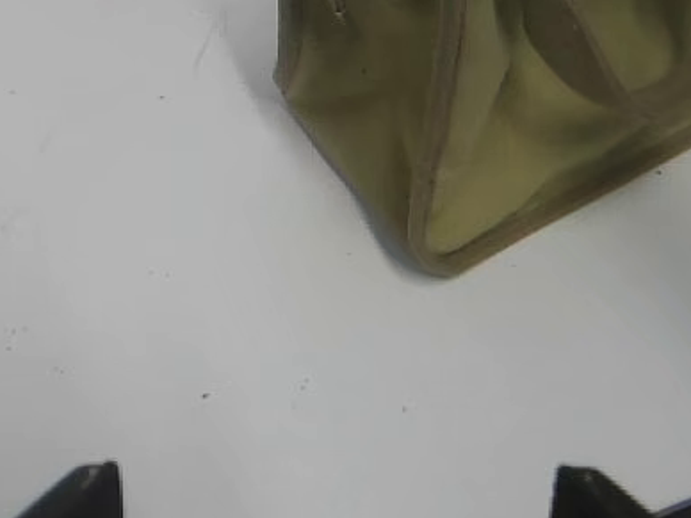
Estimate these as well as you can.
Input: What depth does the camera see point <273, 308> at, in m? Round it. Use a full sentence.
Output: The distance between the lens and point <273, 308> is 0.40 m.
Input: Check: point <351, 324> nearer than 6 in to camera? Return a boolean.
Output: False
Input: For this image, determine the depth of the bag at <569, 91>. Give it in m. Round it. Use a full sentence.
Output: The depth of the bag at <569, 91> is 0.38 m.
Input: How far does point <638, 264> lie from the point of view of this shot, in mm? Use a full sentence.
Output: Point <638, 264> sits 423 mm from the camera.
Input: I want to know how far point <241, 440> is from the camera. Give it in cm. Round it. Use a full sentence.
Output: Point <241, 440> has a depth from the camera of 36 cm.
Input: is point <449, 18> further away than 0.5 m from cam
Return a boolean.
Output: False
